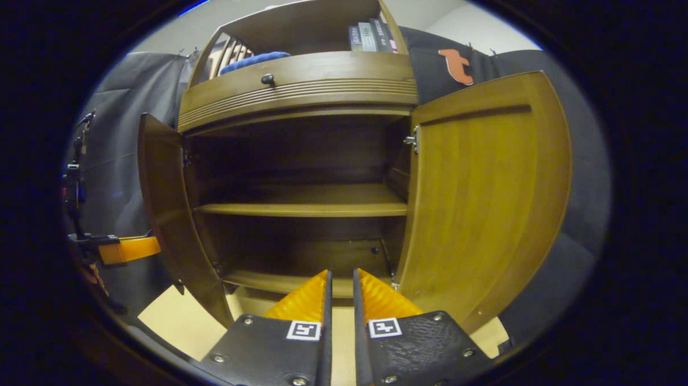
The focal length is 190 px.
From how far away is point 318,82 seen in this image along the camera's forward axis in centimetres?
26.5

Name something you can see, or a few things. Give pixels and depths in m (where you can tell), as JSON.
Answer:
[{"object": "bench", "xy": [178, 322]}, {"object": "shoe cabinet", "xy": [297, 95], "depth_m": 0.270}]

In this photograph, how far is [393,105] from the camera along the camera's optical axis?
27.5cm

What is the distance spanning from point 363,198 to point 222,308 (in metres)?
0.580

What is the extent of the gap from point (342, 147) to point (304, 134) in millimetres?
134

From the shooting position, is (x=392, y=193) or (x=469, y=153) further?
(x=392, y=193)

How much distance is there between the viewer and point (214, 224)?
0.429 m

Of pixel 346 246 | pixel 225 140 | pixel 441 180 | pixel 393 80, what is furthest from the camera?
pixel 346 246

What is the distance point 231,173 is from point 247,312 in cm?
51.9

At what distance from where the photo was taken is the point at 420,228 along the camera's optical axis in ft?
0.976

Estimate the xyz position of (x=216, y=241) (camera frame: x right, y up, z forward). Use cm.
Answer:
(-37.3, -16.0, 42.7)

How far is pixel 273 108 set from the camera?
0.903 feet

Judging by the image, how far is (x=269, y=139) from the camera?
55.9 centimetres

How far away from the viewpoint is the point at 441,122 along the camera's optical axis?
0.654 ft

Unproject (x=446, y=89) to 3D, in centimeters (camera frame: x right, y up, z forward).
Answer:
(47.0, 53.4, 60.8)

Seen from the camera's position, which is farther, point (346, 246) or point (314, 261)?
point (346, 246)

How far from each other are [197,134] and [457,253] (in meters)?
0.528

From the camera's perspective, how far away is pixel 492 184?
0.429 feet
